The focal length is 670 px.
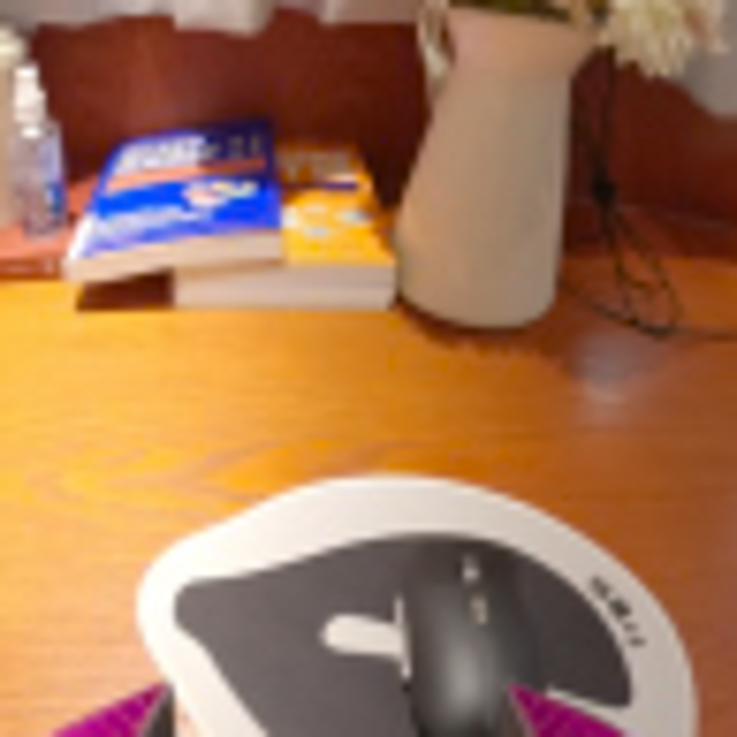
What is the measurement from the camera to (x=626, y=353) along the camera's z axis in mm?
465

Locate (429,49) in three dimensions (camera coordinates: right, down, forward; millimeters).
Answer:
(48, -241, 458)

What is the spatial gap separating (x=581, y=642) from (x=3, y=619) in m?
0.271

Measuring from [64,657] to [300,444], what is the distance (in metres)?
0.169

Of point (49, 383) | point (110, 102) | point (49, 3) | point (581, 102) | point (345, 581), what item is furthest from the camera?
point (581, 102)

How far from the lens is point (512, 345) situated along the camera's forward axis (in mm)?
452

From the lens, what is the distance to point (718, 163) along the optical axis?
652mm

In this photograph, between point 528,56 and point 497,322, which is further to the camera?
point 497,322

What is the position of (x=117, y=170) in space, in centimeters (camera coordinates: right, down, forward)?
(-20.2, -16.7, 50.3)

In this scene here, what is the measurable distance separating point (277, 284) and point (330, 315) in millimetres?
42

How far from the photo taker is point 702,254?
61.9 centimetres

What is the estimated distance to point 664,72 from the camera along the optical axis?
29.5cm

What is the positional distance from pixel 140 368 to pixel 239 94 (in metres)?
0.297

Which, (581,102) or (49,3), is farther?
(581,102)

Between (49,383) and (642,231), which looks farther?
(642,231)

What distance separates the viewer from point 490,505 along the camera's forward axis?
0.339 m

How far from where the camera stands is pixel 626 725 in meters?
0.250

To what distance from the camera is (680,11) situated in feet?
0.919

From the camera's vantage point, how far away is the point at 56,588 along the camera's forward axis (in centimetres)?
27.5

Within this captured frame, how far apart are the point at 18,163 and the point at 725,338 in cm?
57.3

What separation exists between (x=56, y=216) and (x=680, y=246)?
57.6 cm

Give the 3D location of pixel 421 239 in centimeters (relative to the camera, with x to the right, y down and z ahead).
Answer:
(3.7, -8.8, 44.7)

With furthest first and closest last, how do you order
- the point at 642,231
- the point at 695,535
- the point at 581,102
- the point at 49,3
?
the point at 642,231 > the point at 581,102 > the point at 49,3 > the point at 695,535
